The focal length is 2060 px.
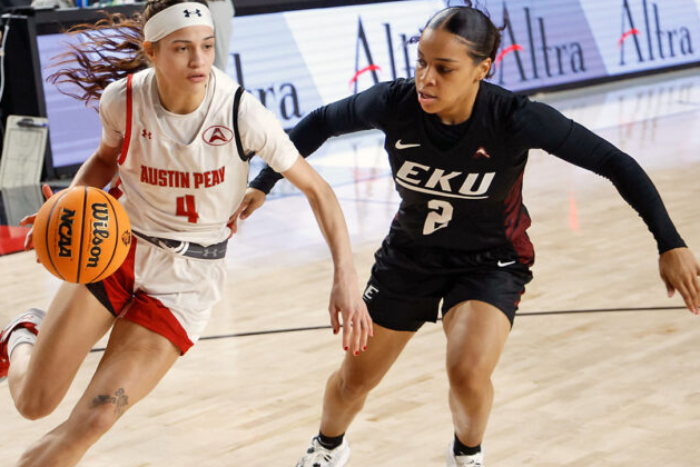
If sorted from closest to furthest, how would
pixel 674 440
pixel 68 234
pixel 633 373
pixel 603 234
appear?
pixel 68 234
pixel 674 440
pixel 633 373
pixel 603 234

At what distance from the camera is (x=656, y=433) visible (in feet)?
25.0

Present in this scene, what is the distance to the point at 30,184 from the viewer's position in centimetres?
1740

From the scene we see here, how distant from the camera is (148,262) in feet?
21.3

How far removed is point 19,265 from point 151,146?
7.06 m

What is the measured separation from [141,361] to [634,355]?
3.83 meters

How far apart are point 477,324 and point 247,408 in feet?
7.28

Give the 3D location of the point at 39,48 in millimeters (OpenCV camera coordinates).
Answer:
(-2594, -1548, 17187)

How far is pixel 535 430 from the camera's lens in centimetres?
777

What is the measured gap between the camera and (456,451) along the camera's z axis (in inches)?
260

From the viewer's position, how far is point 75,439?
584 cm

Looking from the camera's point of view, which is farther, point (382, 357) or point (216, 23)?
point (216, 23)

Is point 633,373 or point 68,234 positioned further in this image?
point 633,373

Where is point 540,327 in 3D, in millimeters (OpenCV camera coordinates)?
(950, 469, 10275)

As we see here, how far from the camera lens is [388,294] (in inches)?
269

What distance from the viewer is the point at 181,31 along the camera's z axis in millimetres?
6165

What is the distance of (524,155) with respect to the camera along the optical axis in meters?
6.70

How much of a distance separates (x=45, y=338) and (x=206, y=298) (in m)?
0.59

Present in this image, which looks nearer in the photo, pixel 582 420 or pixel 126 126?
pixel 126 126

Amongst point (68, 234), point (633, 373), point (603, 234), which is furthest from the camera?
point (603, 234)

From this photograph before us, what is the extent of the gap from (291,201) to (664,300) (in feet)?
19.6

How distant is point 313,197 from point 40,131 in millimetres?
11292

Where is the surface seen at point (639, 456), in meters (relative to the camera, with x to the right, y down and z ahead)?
(1.02, 0.78, 7.24)
